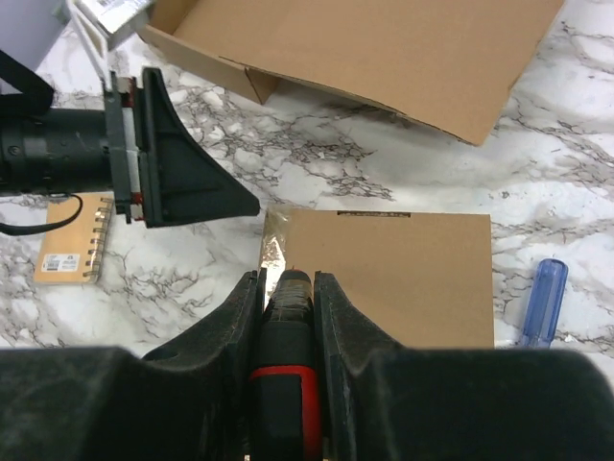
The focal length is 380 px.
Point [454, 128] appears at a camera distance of two hundred eighty-four millimetres.
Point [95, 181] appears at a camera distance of two hundred forty-eight millimetres.
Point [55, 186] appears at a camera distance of two hundred forty-one millimetres.
